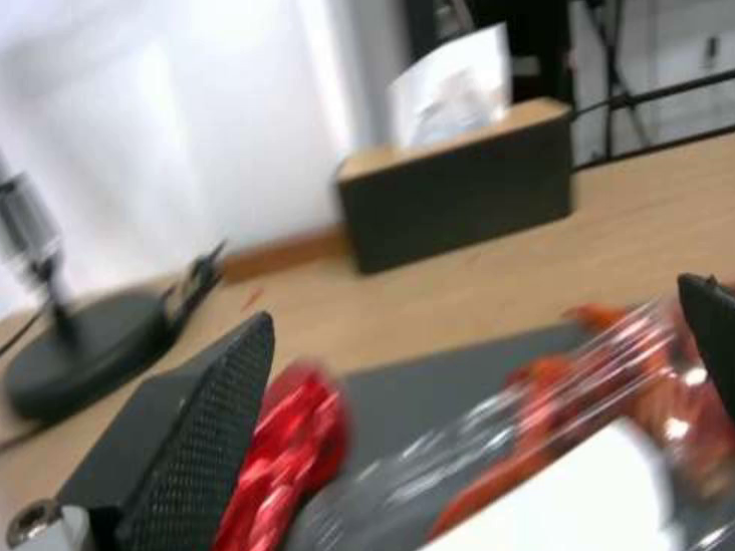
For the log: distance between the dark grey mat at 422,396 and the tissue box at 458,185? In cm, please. 20.1
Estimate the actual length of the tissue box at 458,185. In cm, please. 23.9
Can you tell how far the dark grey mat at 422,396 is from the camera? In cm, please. 35.8
